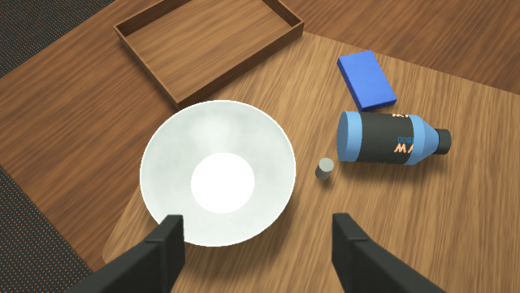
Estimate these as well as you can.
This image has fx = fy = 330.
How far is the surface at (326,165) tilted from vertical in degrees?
Roughly 89°.
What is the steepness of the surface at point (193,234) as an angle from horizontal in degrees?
Roughly 54°.
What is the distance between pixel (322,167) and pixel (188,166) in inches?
Roughly 6.2 inches.
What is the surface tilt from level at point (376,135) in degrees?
Roughly 22°.
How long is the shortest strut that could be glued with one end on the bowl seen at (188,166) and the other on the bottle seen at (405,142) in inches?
Roughly 2.4 inches.
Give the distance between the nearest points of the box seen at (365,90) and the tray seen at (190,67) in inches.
Roughly 2.7 inches.
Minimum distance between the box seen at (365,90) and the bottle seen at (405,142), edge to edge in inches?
Roughly 0.9 inches.
